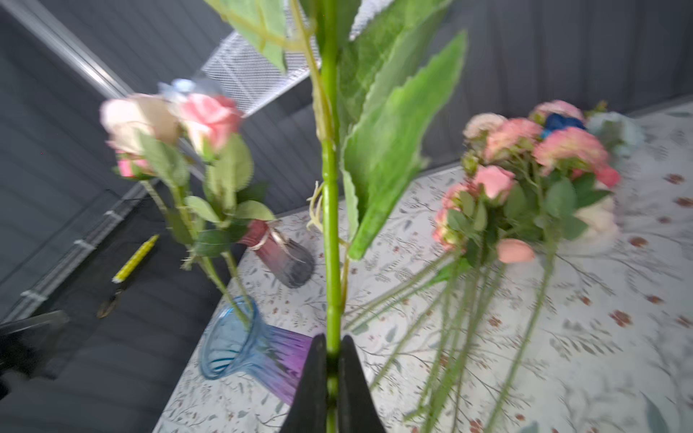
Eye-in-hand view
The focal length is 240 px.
Operator: what is distance of pixel (377, 340) to the camera
A rough figure will do.
Robot: 0.43 m
Operator: Could you estimate how far pixel (160, 109) is from the camera? A rough figure will do.
Robot: 0.25 m
Operator: Is pixel (535, 408) further back in the scene than pixel (593, 51)?
Robot: no
Operator: how far apart pixel (593, 51) and pixel (377, 340)
A rough figure will do.
Robot: 0.58 m
